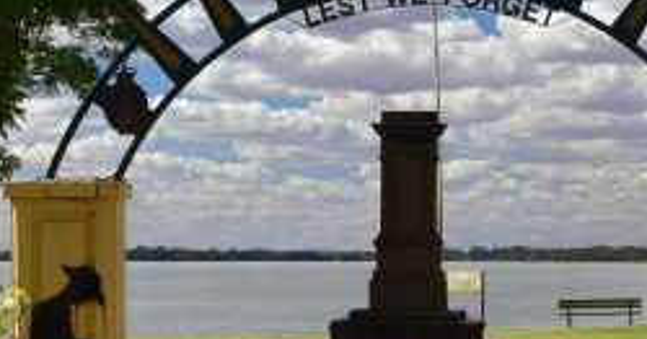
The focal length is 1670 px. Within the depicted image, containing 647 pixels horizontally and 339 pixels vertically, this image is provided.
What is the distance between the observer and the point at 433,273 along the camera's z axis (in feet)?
118

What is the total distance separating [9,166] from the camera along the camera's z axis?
107 feet

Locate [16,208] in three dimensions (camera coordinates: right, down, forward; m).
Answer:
(-2.18, 0.28, 12.03)

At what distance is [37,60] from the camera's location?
31.8 metres

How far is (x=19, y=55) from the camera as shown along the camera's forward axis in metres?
31.2

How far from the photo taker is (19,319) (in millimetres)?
10957

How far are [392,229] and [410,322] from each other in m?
2.30

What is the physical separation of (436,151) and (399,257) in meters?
2.53

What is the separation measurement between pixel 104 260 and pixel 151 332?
2153 inches

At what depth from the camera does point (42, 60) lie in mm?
31827

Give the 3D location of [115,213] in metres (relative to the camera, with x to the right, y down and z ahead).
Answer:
(-1.50, 0.32, 12.14)

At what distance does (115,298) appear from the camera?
12064 millimetres

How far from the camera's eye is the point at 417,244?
118 feet

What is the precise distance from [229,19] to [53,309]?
260cm

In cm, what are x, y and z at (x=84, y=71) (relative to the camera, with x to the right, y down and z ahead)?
(-454, -187, 3204)

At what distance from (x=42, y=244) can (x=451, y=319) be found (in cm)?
2396

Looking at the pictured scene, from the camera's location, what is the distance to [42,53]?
105 ft
